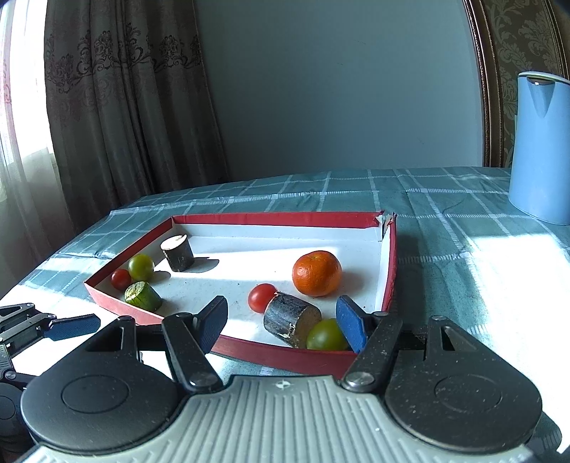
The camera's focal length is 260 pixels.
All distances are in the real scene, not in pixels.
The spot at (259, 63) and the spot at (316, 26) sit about 319mm from each other.
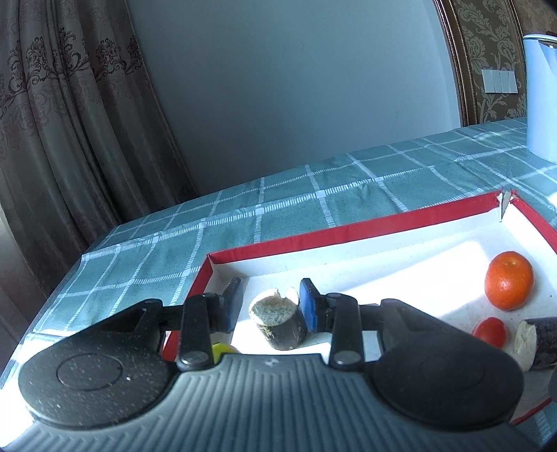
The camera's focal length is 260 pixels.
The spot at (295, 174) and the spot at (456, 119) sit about 764mm from each other.
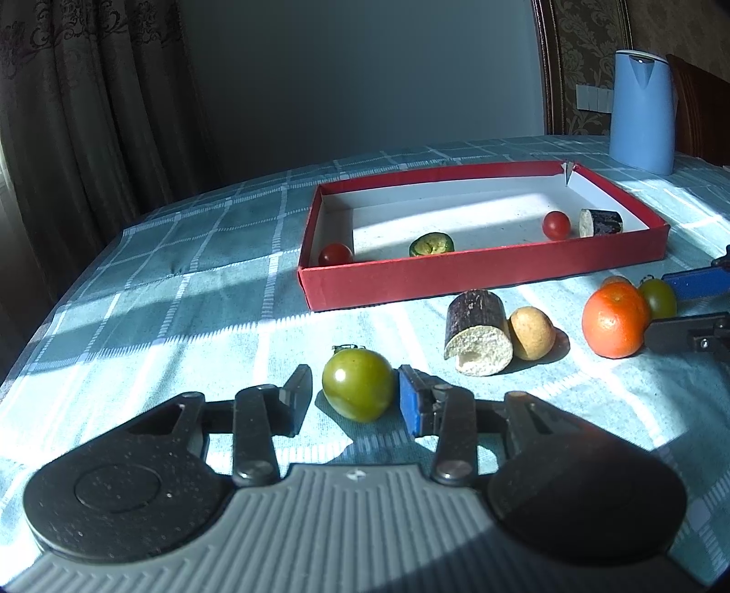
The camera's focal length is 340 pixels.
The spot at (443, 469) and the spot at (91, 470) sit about 74mm from each other.
